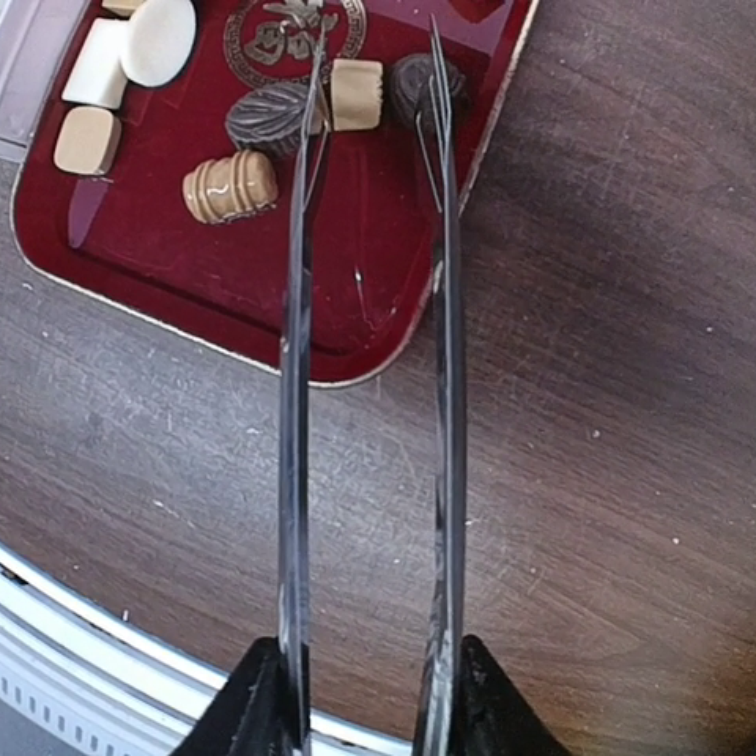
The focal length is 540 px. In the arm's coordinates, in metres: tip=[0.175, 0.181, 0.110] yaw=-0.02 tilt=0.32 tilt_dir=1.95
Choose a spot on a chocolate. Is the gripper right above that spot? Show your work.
Chocolate: at (265, 118)
Spot straight below the gripper: (402, 487)
Error right in the image ≈ -0.042 m
Error up in the image ≈ 0.131 m
Image right, in the arm's axes = (cos(yaw), sin(yaw)) = (cos(-0.02), sin(-0.02)) = (1.000, -0.020)
Image up, in the arm's axes = (-sin(yaw), cos(yaw)) = (0.020, 1.000)
Move = error right × image right + error up × image up = -0.042 × (1.000, -0.020) + 0.131 × (0.020, 1.000) = (-0.039, 0.132) m
New position = tip + move = (0.175, 0.181) + (-0.039, 0.132) = (0.136, 0.313) m
Length of the move = √((-0.039)² + 0.132²) = 0.138 m
Lined up (within 0.02 m)? 0.138 ≥ 0.02, so no
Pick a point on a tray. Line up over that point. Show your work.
Tray: at (118, 237)
Spot straight below the gripper: (402, 487)
Error right in the image ≈ -0.108 m
Error up in the image ≈ 0.099 m
Image right, in the arm's axes = (cos(yaw), sin(yaw)) = (cos(-0.02), sin(-0.02)) = (1.000, -0.020)
Image up, in the arm's axes = (-sin(yaw), cos(yaw)) = (0.020, 1.000)
Move = error right × image right + error up × image up = -0.108 × (1.000, -0.020) + 0.099 × (0.020, 1.000) = (-0.106, 0.101) m
New position = tip + move = (0.175, 0.181) + (-0.106, 0.101) = (0.069, 0.282) m
Length of the move = √((-0.106)² + 0.101²) = 0.146 m
Already lined up (within 0.02 m)? 0.146 ≥ 0.02, so no
